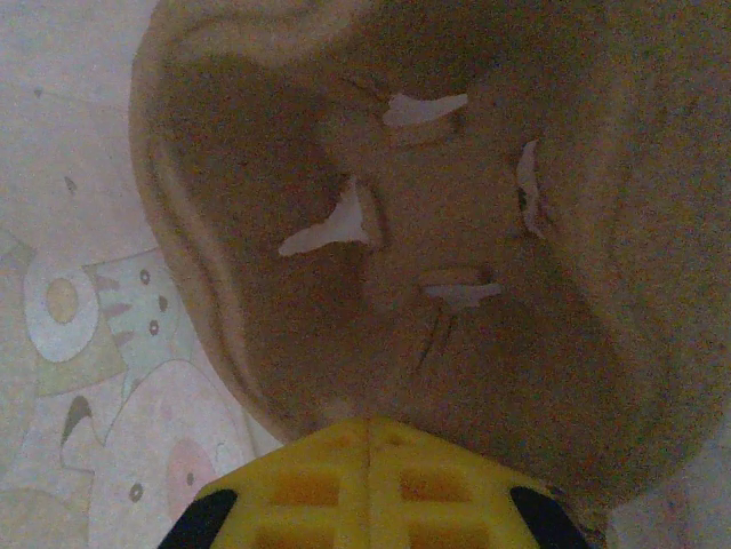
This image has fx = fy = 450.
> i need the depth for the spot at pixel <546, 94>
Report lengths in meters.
0.085
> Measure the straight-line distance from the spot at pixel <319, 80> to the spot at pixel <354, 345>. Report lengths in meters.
0.060
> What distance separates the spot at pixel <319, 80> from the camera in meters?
0.084
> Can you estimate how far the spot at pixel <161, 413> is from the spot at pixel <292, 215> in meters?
0.099
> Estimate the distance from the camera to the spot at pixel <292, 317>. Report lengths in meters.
0.105
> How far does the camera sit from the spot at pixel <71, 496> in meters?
0.170
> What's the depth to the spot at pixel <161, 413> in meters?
0.157
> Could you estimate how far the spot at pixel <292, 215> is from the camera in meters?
0.105
